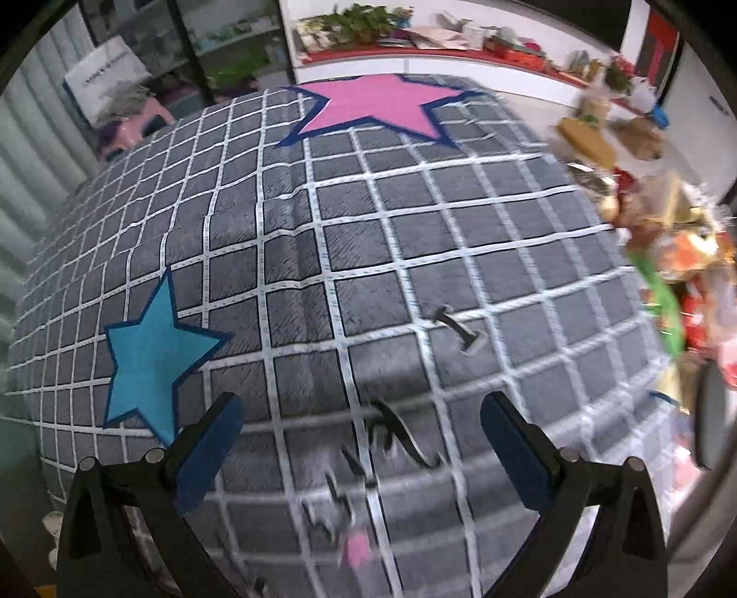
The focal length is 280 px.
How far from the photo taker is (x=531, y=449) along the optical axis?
0.215 feet

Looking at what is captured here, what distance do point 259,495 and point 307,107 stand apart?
0.324 m

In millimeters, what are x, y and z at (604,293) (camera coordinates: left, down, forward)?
(-165, -14, 140)

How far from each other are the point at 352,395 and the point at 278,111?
0.282 metres

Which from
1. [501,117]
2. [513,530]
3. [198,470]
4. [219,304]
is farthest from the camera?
[501,117]

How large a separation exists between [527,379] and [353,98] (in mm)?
295

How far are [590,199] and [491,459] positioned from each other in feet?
0.700

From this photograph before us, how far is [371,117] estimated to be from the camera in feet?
0.718

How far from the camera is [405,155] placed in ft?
0.637

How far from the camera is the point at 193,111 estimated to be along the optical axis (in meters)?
0.988

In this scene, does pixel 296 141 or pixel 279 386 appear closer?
pixel 279 386

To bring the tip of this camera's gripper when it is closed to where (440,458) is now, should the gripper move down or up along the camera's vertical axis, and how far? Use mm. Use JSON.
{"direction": "down", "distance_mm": 34}

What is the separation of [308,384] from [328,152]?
0.176 meters

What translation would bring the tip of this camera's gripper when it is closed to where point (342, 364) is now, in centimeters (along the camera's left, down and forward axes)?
(1.0, -0.9, 0.9)

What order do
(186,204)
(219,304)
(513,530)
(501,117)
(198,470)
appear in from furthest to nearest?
(501,117) → (186,204) → (219,304) → (513,530) → (198,470)

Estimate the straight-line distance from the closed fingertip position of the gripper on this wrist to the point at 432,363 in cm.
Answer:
3.7

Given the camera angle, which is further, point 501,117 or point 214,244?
point 501,117

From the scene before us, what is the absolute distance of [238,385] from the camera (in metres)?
0.138

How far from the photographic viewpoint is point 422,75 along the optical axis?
0.831 feet

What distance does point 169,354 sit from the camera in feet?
0.482

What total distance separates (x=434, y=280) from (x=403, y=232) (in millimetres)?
36

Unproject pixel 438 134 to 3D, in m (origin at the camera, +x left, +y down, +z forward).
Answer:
(-0.067, -0.157, 0.205)

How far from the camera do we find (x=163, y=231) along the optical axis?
18.6 cm

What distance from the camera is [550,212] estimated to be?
16.4 centimetres

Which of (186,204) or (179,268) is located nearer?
(179,268)

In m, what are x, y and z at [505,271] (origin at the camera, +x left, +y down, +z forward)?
(-0.086, -0.025, 0.153)

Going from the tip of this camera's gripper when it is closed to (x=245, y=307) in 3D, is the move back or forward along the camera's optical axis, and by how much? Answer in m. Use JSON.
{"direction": "forward", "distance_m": 0.024}
